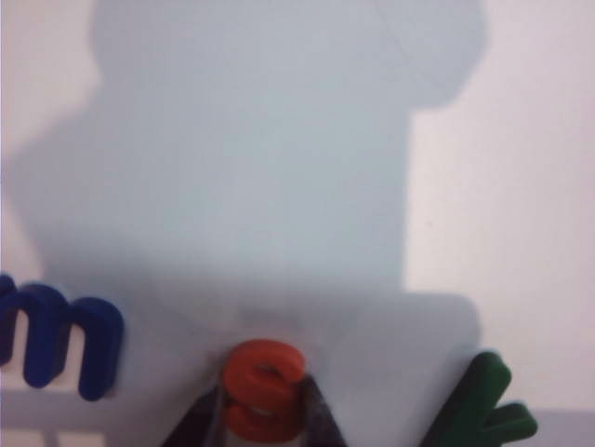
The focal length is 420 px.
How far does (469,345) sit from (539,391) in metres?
0.02

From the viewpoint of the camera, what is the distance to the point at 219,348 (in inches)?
4.06

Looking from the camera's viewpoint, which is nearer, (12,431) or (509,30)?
(509,30)

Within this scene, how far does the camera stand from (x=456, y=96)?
0.298 ft

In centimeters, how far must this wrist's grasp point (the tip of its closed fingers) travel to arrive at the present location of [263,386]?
0.2

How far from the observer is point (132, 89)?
9.3 cm

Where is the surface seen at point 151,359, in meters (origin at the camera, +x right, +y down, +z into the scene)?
(-0.037, 0.034, 0.104)

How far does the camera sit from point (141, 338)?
10.3 centimetres

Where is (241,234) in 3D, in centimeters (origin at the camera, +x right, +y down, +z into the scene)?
(-1.4, 0.3, 9.8)

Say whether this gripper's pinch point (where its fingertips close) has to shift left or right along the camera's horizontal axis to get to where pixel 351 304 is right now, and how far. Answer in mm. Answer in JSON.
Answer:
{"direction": "right", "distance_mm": 21}

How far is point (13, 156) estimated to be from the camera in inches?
3.80

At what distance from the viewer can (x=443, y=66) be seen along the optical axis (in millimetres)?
90

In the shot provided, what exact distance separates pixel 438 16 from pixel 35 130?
9.1 centimetres

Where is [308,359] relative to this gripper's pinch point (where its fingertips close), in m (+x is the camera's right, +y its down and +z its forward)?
(0.010, -0.004, 0.007)

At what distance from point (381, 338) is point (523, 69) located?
0.220 feet

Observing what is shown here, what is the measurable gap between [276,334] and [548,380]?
2.61 inches

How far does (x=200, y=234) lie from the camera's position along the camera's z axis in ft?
0.32

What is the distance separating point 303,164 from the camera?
95 millimetres

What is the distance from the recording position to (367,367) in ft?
0.34

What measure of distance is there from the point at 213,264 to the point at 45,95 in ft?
0.17

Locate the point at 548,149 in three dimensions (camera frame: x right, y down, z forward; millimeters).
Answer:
(53, -16, 92)

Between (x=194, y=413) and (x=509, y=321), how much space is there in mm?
73
